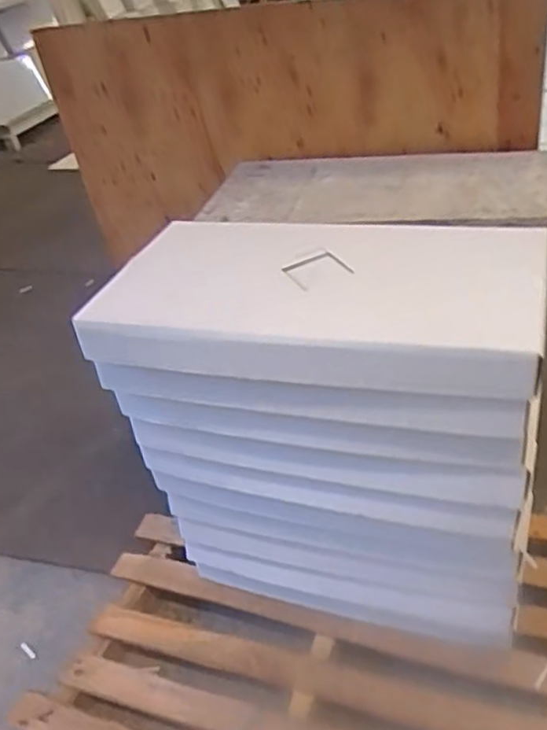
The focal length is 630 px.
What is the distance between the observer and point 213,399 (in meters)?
0.900

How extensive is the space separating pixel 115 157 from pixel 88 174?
0.124m

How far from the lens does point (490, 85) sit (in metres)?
1.129

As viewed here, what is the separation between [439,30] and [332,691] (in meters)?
1.190

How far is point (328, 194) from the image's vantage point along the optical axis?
1163 millimetres

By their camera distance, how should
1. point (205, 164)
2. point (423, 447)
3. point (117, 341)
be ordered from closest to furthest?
point (423, 447) → point (117, 341) → point (205, 164)

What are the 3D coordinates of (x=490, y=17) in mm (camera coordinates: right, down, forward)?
(372, -594, 1039)

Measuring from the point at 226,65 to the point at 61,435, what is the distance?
3.941ft

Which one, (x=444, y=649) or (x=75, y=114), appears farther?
(x=75, y=114)

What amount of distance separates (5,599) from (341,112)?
1280 mm

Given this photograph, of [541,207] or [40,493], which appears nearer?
[541,207]

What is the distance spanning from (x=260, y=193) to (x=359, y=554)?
2.273 ft

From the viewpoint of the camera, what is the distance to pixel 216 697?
1.170m

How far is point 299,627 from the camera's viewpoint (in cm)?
124.2

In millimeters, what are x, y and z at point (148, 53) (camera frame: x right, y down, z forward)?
(-235, -599, 1246)

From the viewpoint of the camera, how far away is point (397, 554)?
1.017 meters

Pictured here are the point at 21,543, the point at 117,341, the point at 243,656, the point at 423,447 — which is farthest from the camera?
the point at 21,543

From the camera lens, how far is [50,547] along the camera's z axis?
1.657m

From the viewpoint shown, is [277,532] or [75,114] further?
[75,114]

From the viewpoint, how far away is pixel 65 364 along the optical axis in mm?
2094

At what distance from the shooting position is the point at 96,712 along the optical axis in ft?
3.872

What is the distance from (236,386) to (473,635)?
65.0 cm

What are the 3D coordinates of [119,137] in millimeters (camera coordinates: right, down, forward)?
(-338, -509, 1455)
